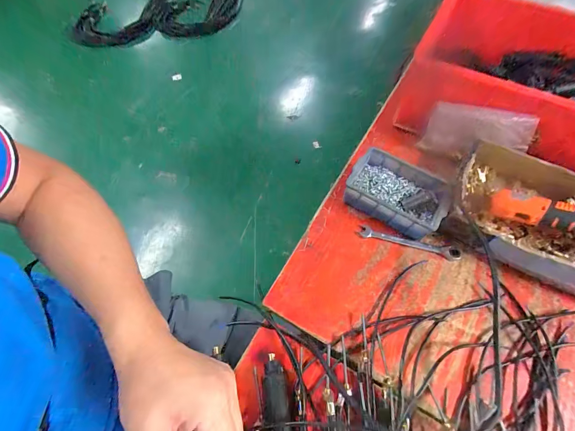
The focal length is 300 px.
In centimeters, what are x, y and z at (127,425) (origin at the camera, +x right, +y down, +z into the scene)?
(-12.3, 16.1, 23.1)

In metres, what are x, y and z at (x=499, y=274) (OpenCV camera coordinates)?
(0.309, 0.086, 0.436)

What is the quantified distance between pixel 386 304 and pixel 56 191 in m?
0.424

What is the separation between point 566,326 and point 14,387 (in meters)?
0.653

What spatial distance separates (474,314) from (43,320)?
52.4 cm

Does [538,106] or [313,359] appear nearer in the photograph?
[313,359]

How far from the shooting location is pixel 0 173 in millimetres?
302

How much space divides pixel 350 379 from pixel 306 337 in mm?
71

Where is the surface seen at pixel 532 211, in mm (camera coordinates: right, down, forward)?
(358, -6, 436)

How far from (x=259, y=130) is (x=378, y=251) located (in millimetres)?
1162

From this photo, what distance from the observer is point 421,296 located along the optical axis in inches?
16.49

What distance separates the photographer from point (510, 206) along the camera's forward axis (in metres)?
0.451

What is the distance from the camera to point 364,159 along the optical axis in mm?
488

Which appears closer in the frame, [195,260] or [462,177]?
[462,177]

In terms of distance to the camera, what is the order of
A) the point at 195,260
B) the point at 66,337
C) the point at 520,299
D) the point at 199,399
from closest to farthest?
the point at 199,399
the point at 66,337
the point at 520,299
the point at 195,260

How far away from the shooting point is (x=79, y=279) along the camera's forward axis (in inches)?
11.44

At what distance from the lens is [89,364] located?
1.074 feet

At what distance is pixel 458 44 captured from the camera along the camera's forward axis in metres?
0.681

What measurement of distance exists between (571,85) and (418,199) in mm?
415

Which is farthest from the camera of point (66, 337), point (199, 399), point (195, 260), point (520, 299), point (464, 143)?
point (195, 260)

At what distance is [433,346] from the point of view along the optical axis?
1.274 ft

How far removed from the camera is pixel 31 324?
31.6 centimetres
